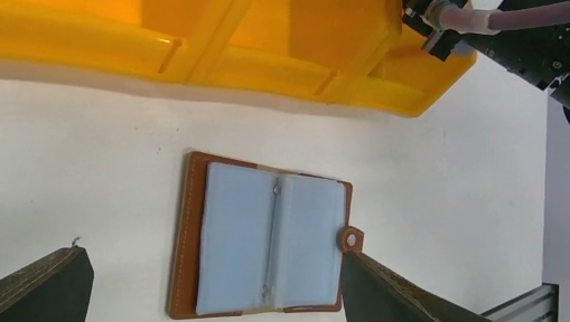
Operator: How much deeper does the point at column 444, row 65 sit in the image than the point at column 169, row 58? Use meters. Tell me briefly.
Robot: That's about 0.162 m.
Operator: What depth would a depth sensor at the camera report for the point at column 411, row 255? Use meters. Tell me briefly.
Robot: I'd say 0.487 m.
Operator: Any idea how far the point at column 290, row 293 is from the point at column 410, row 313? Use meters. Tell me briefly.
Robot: The distance is about 0.266 m.
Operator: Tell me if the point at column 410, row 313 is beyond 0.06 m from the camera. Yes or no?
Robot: yes
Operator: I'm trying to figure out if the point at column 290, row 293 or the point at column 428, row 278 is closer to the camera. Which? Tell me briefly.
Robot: Looks like the point at column 290, row 293.
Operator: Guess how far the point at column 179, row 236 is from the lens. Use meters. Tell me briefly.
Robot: About 0.289 m from the camera.
